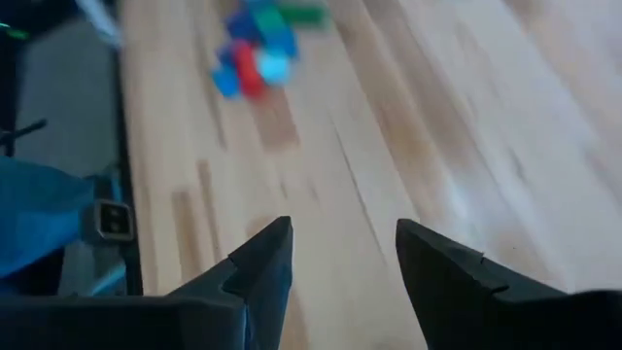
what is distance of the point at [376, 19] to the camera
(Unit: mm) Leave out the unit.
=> 381
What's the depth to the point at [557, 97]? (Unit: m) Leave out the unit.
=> 0.298
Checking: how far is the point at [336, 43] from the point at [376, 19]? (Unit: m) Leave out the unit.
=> 0.055
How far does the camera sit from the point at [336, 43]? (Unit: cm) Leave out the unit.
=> 38.8
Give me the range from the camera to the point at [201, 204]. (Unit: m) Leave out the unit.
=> 0.374
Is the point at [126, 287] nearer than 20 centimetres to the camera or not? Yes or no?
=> No
